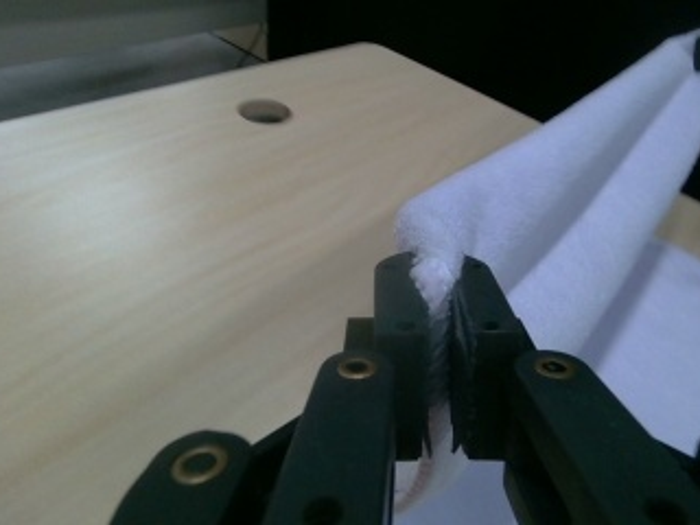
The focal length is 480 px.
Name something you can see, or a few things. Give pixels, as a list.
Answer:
- cloth (596,219)

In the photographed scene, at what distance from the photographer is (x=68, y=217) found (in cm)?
31.7

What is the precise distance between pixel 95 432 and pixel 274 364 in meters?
0.086

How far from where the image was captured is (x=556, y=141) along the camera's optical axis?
17.3 centimetres

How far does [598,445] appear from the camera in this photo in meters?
0.052

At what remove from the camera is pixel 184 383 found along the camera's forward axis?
0.798ft

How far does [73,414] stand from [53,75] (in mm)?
1792

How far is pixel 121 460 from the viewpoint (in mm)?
213

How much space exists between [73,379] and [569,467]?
0.810 ft

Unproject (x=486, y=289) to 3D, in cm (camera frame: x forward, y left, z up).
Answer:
(8.8, -2.6, -0.5)

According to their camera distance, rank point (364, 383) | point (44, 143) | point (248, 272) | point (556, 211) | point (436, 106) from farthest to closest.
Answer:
point (436, 106)
point (44, 143)
point (248, 272)
point (556, 211)
point (364, 383)

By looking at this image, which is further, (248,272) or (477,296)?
(248,272)

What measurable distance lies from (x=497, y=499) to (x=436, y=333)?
6.57 inches

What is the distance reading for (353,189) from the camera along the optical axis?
38.4cm

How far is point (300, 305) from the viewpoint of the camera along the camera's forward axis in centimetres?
28.9

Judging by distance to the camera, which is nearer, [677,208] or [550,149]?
[550,149]

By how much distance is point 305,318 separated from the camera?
0.282m

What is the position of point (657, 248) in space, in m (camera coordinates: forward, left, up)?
(0.375, -0.255, 0.012)
